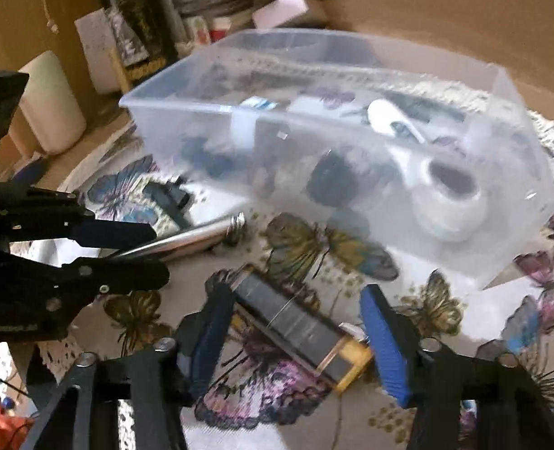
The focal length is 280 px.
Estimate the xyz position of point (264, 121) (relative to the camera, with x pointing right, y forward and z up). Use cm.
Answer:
(-0.6, 11.8, 4.6)

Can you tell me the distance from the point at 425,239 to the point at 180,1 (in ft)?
1.20

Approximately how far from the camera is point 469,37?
21.8cm

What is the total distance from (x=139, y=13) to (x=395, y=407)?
0.41 meters

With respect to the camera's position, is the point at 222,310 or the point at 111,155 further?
the point at 111,155

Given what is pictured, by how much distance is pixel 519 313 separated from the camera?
0.10 m

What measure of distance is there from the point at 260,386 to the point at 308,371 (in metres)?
0.02

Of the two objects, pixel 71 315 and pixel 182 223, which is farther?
pixel 182 223

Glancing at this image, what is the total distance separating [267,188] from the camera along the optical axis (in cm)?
16.1

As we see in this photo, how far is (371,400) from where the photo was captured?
0.10 m

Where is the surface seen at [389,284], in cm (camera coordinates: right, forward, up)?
(5.8, 13.4, -3.1)

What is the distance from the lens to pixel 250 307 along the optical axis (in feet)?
0.41

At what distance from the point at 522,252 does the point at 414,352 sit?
0.425 feet

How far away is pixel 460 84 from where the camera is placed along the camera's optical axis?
17.8 centimetres

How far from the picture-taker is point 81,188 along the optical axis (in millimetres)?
213

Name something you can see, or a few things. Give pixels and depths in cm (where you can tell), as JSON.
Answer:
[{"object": "white jar", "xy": [52, 101]}, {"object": "dark bottle", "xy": [135, 9], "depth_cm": 21.9}, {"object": "silver metal rod", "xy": [176, 245], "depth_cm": 15.4}, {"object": "clear plastic bin", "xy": [506, 113]}]

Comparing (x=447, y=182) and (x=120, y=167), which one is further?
(x=120, y=167)

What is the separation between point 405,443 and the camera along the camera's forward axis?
0.08 meters
